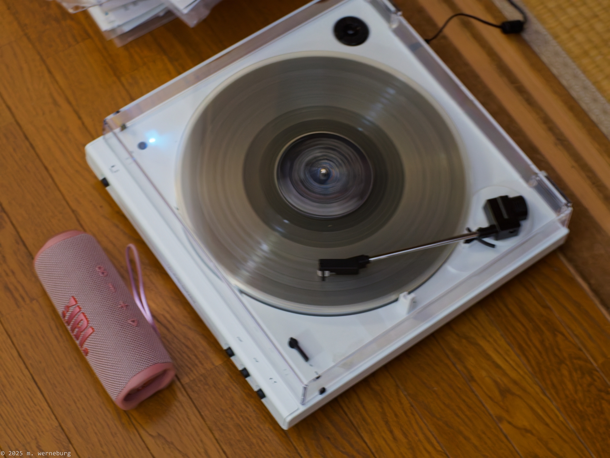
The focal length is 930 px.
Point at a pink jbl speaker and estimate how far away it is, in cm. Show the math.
Position in the image: (105, 316)
Edge pixels: (56, 235), (151, 394)
Apparent span = √((151 − 56)² + (394 − 235)²) = 185 px
Actual span ≈ 18.3 cm
Distance = focal length × actual span / apparent span = 930 × 18.3 / 185 = 92.0 cm
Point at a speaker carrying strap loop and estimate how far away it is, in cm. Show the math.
Position in the image: (141, 281)
Edge pixels: (127, 245), (158, 334)
Apparent span = √((158 − 127)² + (334 − 245)²) = 94 px
Actual span ≈ 9.8 cm
Distance = focal length × actual span / apparent span = 930 × 9.8 / 94 = 97.0 cm
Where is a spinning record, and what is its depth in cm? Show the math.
Position in the image: (321, 179)
Edge pixels: (180, 165), (468, 194)
Apparent span = √((468 − 180)² + (194 − 165)²) = 289 px
Actual span ≈ 28.7 cm
Distance = focal length × actual span / apparent span = 930 × 28.7 / 289 = 92.4 cm
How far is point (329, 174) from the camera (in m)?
0.928
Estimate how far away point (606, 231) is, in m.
1.000
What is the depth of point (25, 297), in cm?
97.1
